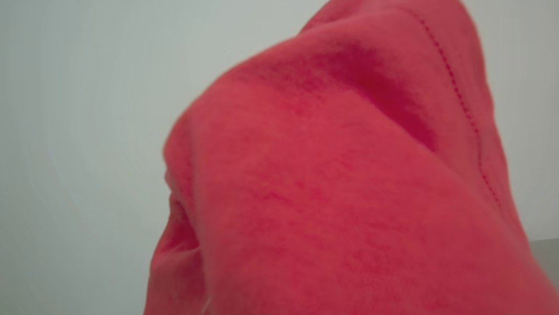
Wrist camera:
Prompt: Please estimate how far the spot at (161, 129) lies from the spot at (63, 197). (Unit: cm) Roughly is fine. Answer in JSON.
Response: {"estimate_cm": 25}

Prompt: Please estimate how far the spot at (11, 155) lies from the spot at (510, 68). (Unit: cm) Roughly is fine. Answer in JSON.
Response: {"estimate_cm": 112}

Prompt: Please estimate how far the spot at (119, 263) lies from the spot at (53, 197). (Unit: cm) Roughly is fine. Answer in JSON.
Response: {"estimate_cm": 19}

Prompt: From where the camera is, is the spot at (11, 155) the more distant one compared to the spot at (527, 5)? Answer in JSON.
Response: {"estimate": false}

